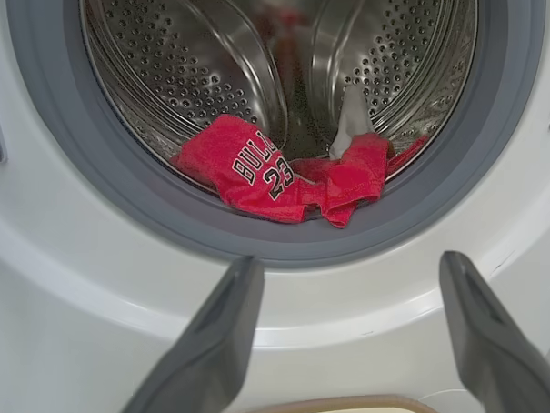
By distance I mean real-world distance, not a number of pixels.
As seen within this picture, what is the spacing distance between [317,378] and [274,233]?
0.156 meters

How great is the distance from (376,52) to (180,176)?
1.131 ft

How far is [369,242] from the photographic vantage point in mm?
356

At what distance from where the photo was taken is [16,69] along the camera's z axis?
28.6cm

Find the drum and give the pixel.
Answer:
(183, 44)

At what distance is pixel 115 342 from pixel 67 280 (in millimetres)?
66

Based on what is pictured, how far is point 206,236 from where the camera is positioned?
35.3cm

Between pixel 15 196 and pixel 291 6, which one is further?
pixel 291 6

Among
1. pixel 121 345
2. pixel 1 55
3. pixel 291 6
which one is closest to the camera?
pixel 1 55

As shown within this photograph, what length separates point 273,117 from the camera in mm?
648

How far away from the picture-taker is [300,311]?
15.28 inches

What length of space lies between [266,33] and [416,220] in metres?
0.370

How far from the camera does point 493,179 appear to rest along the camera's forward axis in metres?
0.334

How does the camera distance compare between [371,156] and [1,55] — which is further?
[371,156]

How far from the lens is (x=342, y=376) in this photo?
417 millimetres

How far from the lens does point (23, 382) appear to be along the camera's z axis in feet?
1.340

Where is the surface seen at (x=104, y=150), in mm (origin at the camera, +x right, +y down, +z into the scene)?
(-108, -36, 315)

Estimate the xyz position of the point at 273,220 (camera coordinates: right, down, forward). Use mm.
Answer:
(0, 12, 395)
